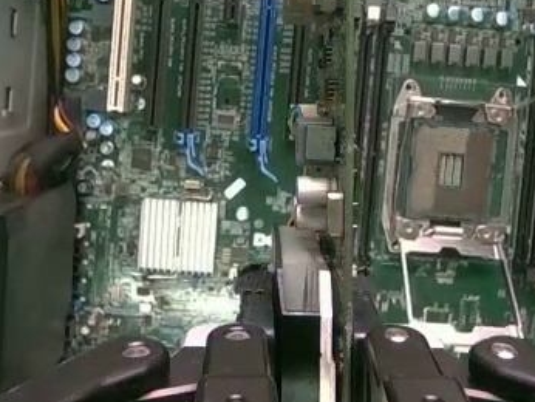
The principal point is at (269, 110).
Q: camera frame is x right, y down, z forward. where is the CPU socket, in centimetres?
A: (10.7, 2.2, 35.8)
